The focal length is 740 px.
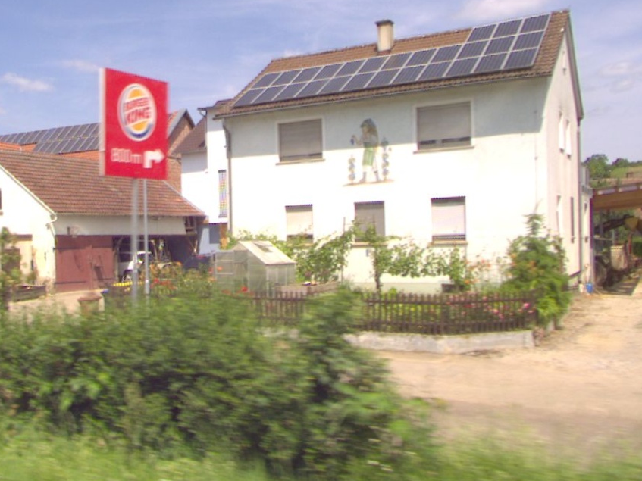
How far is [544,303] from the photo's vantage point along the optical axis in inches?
679

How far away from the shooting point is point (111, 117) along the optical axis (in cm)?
699

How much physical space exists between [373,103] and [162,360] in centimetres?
2036

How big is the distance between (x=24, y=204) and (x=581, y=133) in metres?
22.8

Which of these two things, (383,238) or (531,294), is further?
(383,238)

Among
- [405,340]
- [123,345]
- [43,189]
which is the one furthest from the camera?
[43,189]

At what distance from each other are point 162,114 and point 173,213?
105ft

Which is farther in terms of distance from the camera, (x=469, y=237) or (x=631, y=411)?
(x=469, y=237)

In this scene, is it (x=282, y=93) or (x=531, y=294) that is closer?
(x=531, y=294)

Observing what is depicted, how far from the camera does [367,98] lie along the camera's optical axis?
967 inches

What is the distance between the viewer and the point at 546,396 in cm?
1173

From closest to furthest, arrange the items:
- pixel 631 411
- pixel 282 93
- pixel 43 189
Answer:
pixel 631 411 < pixel 282 93 < pixel 43 189

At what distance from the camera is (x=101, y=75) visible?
22.5 ft

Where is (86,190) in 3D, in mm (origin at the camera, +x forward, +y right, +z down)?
(34456, -11261, -2322)

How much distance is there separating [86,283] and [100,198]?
14.6ft

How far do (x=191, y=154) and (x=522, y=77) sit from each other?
75.8 feet

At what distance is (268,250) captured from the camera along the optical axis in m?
23.4

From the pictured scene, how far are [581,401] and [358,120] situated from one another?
50.1ft

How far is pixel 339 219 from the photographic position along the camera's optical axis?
25590 millimetres

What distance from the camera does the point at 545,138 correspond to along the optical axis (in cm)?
2316

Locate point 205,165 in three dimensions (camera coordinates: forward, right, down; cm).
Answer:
(4161, -652, -408)

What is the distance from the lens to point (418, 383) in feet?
41.5

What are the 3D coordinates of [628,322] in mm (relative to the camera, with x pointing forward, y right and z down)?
(21360, 7852, 2070)
